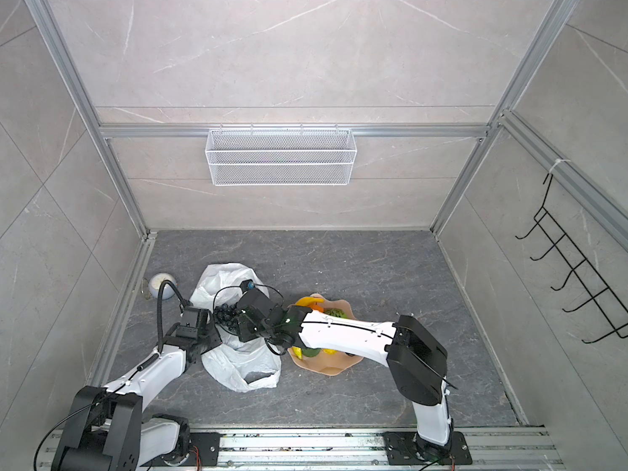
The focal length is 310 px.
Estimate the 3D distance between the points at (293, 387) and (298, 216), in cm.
64.1
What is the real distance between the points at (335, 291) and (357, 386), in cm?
31.3
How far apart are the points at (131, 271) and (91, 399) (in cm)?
79.9
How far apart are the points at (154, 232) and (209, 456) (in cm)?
84.6
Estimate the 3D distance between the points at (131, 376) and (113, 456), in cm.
11.0
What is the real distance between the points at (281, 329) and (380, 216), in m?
0.797
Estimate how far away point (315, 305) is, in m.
0.941
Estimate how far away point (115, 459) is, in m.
0.406
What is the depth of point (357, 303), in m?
1.018
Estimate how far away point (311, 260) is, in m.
1.138
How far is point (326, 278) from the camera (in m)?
1.083
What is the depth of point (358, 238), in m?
1.208
